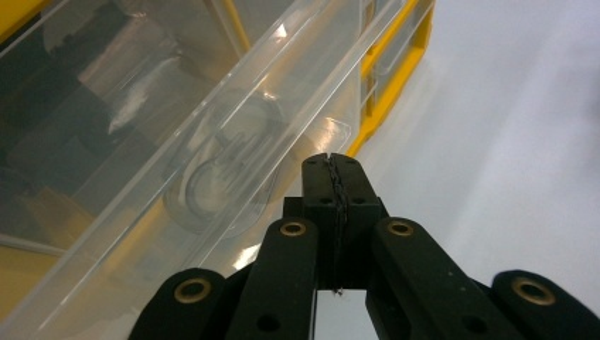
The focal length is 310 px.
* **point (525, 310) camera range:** 53 mm
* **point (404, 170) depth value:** 352 mm
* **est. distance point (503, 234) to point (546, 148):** 115 mm
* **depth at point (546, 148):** 334 mm
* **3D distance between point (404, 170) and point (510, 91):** 169 mm
